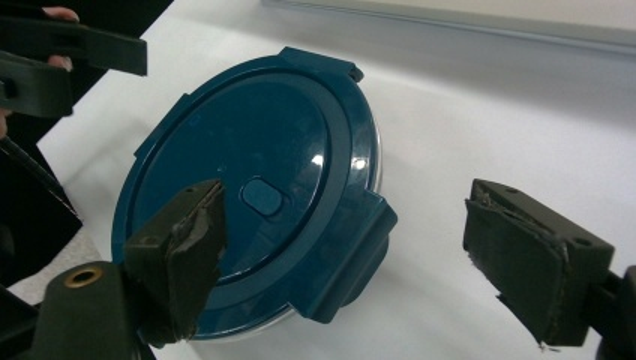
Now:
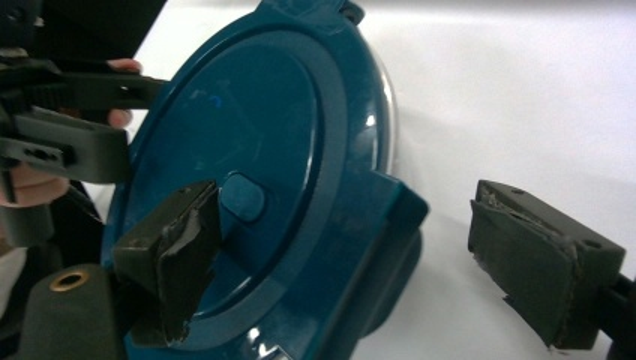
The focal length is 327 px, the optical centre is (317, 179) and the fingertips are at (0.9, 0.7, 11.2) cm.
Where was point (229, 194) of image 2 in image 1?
[249, 193]
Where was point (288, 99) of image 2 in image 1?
[305, 131]
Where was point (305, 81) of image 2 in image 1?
[317, 117]
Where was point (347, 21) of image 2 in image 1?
[350, 79]
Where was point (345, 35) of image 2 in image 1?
[350, 89]
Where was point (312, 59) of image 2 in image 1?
[323, 101]
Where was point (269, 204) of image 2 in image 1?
[285, 204]
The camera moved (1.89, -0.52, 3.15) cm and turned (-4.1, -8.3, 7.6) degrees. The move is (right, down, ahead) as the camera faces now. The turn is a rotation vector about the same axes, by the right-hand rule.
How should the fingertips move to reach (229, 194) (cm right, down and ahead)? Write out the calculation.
Same point in image 1: (249, 193)
Lens distortion: small
Corrected for the turn = (249, 193) rotated by (4.1, 8.3, -7.6) degrees = (298, 175)
Parallax in x = 298 − 229 = 69 px
Pixels from centre = 298 − 317 = -19 px
Depth = (focal length × move right − pixels from centre × move ahead) / parallax = (327 × 1.89 − (-19) × 3.15) / 69 = (618.03 − (-59.85)) / 69 = 677.88 / 69 = 9.8 cm
Right of the camera = (x − centre x) × depth / focal length = (229 − 317) × 9.8 / 327 = -2.6 cm
Down from the camera = (y − centre y) × depth / focal length = (194 − 179) × 9.8 / 327 = 0.4 cm
From the fingertips = (right, down, depth) − fingertips = (-2.6, 0.4, 9.8) − (0.9, 0.7, 11.2) = (-3.5, -0.3, -1.4) cm
Between the fingers? maybe
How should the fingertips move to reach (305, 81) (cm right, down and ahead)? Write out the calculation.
Same point in image 1: (317, 117)
Lens distortion: small
Corrected for the turn = (317, 117) rotated by (4.1, 8.3, -7.6) degrees = (355, 89)
Parallax in x = 355 − 305 = 50 px
Pixels from centre = 355 − 317 = 38 px
Depth = (focal length × move right − pixels from centre × move ahead) / parallax = (327 × 1.89 − 38 × 3.15) / 50 = (618.03 − 119.7) / 50 = 498.33 / 50 = 10.0 cm
Right of the camera = (x − centre x) × depth / focal length = (305 − 317) × 10.0 / 327 = -0.4 cm
Down from the camera = (y − centre y) × depth / focal length = (81 − 179) × 10.0 / 327 = -3.0 cm
From the fingertips = (right, down, depth) − fingertips = (-0.4, -3.0, 10.0) − (0.9, 0.7, 11.2) = (-1.3, -3.7, -1.2) cm
Between the fingers? no
